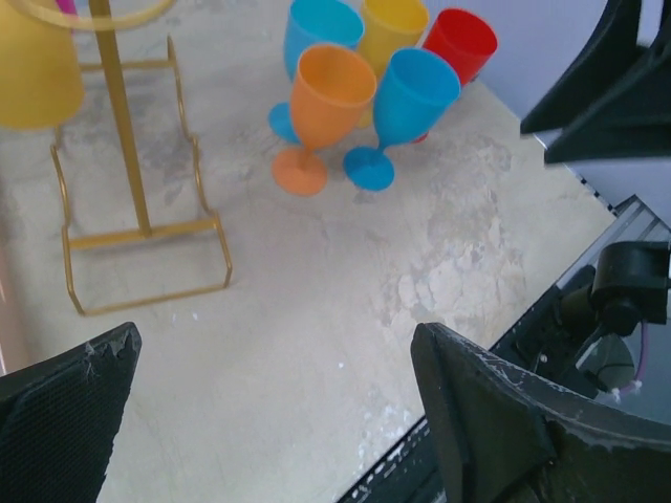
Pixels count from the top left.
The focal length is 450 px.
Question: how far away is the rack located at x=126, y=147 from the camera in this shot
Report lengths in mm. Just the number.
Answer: 319

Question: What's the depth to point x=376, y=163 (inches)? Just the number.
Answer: 24.9

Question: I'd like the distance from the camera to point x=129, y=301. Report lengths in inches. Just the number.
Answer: 17.8

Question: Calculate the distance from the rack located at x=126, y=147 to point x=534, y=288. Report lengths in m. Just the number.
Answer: 0.532

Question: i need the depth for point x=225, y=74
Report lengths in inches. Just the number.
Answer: 24.8

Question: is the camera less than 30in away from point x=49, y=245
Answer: yes

